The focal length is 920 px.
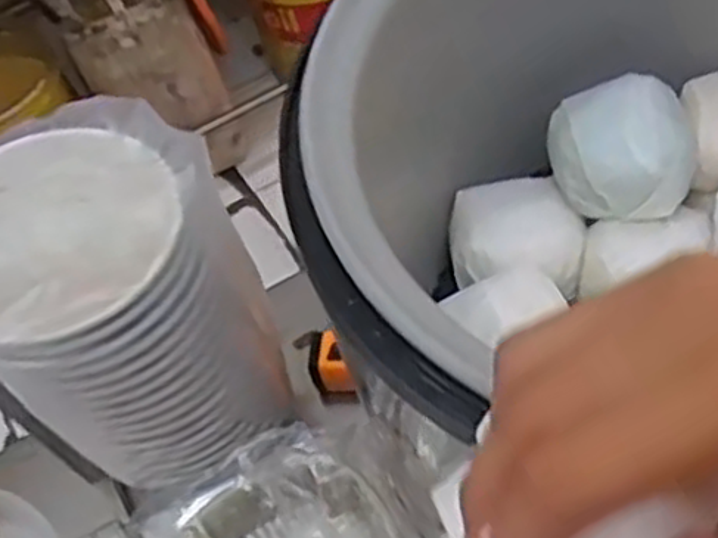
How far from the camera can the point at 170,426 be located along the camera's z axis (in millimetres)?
537

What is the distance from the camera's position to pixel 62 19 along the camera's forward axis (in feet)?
5.788

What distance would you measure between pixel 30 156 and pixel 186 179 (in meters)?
0.090

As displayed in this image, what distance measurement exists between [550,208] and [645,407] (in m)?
0.371

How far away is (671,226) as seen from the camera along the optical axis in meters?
0.519

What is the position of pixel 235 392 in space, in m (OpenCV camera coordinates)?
(-0.069, 0.074, 0.555)

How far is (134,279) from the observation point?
18.42 inches

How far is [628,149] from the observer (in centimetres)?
50.7

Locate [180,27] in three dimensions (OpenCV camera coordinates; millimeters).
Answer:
(-300, -422, 1823)

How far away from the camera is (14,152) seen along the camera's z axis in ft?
1.740

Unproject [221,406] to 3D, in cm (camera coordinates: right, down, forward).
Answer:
(-7.6, 8.1, 55.0)

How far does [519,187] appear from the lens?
1.804 ft

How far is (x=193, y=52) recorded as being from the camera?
6.042 ft

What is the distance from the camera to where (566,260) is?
533mm

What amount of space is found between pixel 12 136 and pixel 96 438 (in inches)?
6.59
